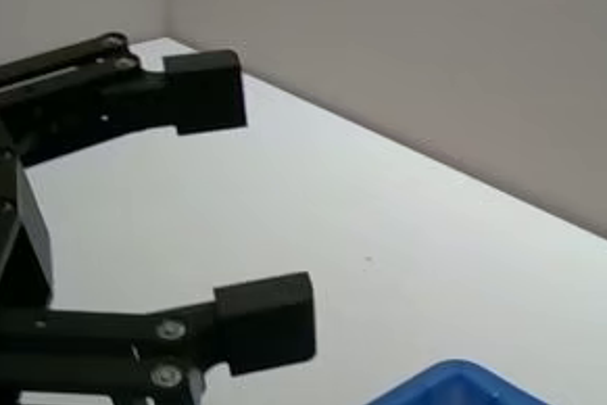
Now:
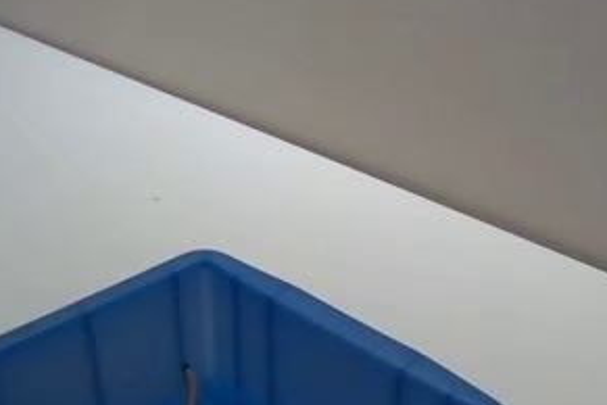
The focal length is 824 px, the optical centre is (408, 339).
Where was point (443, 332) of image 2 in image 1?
out of view
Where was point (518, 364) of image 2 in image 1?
out of view
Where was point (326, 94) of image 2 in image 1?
[547, 142]
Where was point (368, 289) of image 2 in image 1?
[604, 379]
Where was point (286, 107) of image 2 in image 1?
[498, 151]
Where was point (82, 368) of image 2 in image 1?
out of view
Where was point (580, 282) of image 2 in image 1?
out of view
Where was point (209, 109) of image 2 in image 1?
[411, 148]
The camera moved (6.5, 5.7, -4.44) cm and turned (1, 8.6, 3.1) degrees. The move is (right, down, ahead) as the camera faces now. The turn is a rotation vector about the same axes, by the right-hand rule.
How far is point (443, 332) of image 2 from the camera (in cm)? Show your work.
Same point in image 1: out of view, so can't triangulate
Estimated depth ≈ 47.8 cm
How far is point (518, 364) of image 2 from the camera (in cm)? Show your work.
Same point in image 1: out of view, so can't triangulate
Estimated depth ≈ 45.9 cm
